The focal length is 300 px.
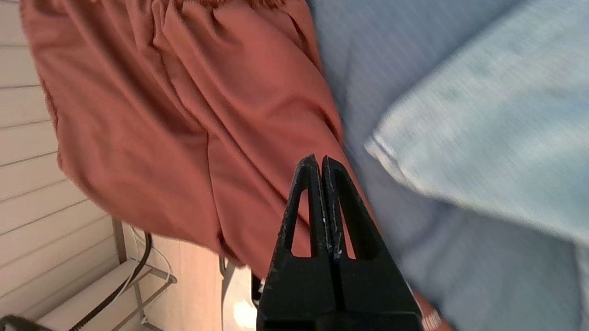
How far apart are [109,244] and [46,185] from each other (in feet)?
1.56

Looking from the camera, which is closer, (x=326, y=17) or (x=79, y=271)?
(x=326, y=17)

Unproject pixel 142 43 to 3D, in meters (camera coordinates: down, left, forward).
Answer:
(-0.118, 0.147, 0.282)

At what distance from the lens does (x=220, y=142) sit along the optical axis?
0.30 m

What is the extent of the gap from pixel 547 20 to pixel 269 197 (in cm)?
23.8

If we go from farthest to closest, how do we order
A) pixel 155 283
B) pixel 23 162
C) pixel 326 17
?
pixel 155 283, pixel 23 162, pixel 326 17

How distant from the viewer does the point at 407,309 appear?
0.223 ft

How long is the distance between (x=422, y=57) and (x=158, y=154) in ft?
0.91

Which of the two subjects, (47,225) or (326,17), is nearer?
(326,17)

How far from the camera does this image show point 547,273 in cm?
23.6

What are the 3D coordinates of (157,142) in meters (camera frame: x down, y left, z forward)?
(-0.027, 0.150, 0.320)

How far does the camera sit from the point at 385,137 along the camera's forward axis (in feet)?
0.74

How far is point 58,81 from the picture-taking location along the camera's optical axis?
0.36 metres

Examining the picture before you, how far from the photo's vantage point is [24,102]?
0.98 m

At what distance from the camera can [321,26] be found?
0.25m

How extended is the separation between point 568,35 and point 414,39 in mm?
89

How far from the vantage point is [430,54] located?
0.22m

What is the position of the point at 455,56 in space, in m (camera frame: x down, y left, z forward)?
(-0.078, -0.112, 0.206)

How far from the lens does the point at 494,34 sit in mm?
194

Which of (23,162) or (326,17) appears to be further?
(23,162)

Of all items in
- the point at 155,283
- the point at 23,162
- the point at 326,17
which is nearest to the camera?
the point at 326,17

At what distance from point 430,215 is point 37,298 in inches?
64.67

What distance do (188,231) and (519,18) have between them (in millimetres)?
370
